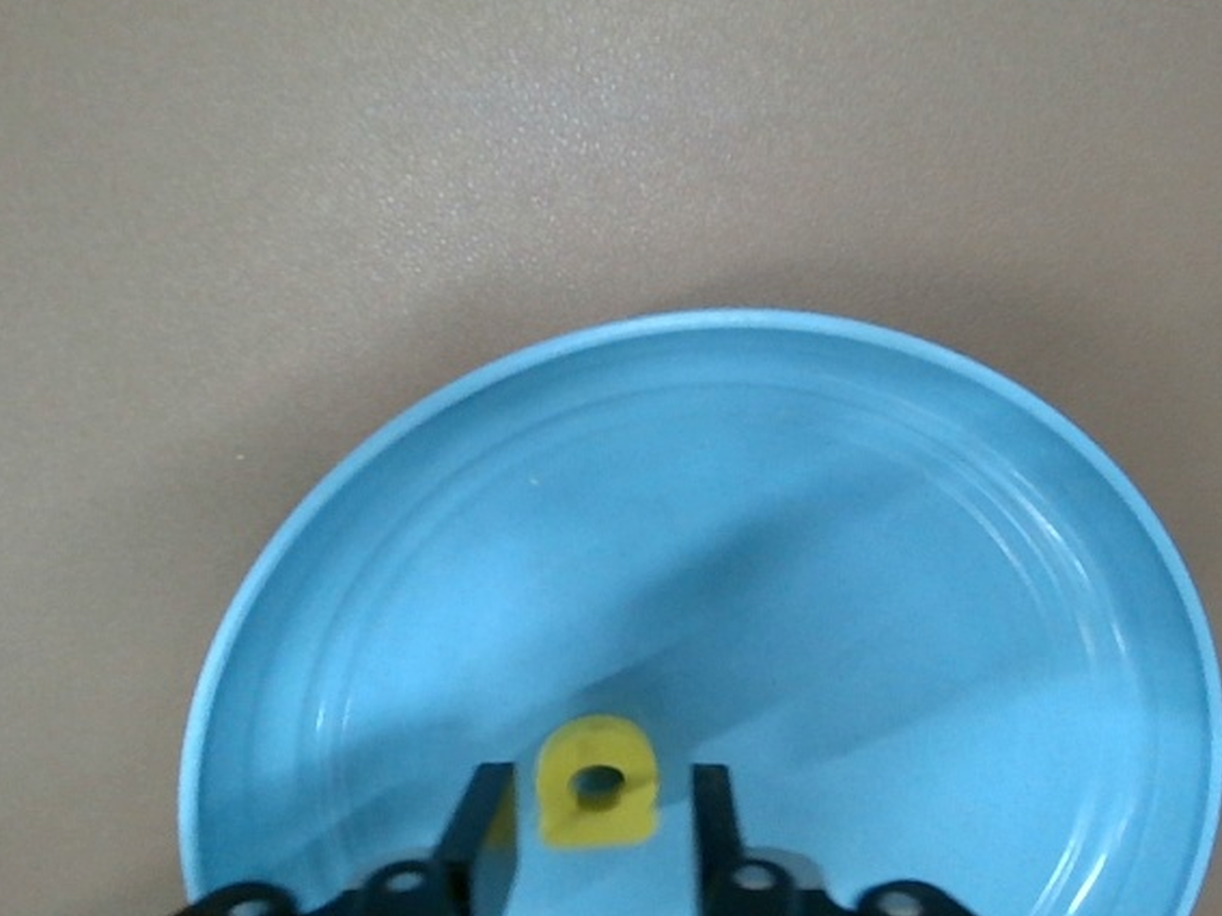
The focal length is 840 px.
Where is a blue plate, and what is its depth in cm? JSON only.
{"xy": [802, 544], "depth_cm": 16.4}
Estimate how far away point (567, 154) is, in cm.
15.0
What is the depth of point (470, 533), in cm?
15.8
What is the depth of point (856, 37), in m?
0.15
